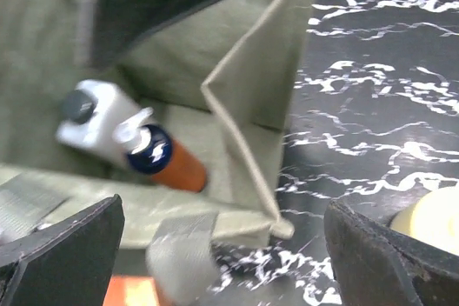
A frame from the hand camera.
Compared with the fingertips, the white bottle at [94, 109] sits off to the side by 5 inches left.
From the viewpoint of this photo, the white bottle at [94, 109] is 14 inches away.
Only counting the approach direction, the bag at [216, 74] is forward of the fingertip plane by 4 inches.
